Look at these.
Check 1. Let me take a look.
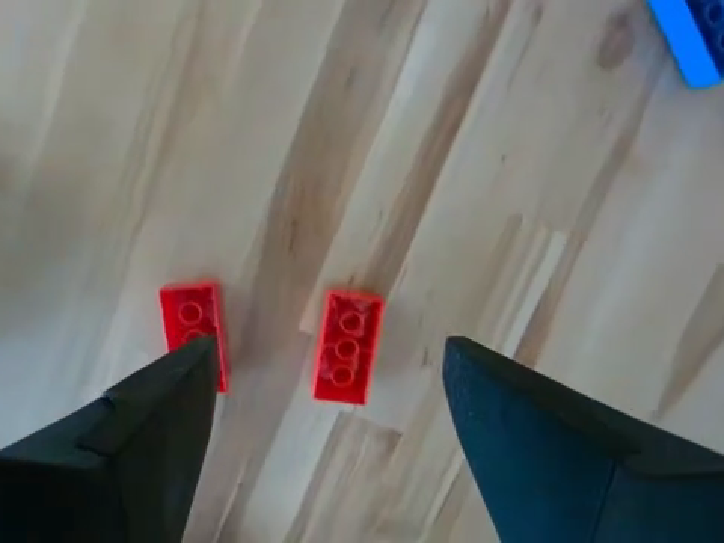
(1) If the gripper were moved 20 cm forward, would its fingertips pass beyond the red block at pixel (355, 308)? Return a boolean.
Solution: True
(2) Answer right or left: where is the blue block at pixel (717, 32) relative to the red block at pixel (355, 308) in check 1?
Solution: Right.
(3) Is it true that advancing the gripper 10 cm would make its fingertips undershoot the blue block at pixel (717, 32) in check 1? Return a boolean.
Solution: True
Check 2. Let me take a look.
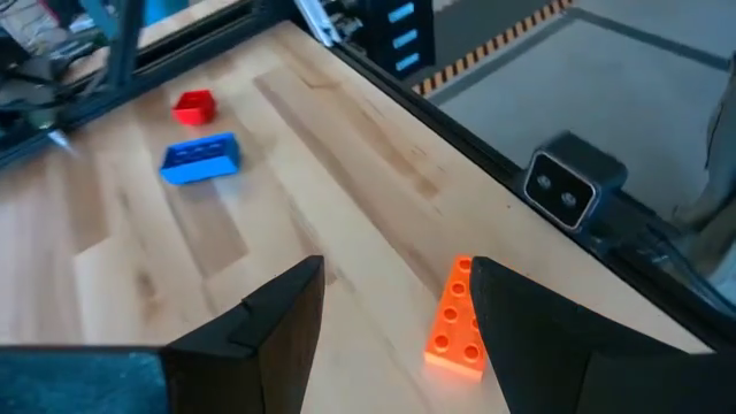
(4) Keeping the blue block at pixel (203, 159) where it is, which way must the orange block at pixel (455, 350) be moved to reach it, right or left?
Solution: Left.
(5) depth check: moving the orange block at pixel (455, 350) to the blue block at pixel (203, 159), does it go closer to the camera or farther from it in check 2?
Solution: Farther.
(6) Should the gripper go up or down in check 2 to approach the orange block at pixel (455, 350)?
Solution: Down.
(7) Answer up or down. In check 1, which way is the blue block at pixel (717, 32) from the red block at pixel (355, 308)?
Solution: Up.
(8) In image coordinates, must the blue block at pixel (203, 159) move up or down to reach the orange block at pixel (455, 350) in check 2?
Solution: Down.
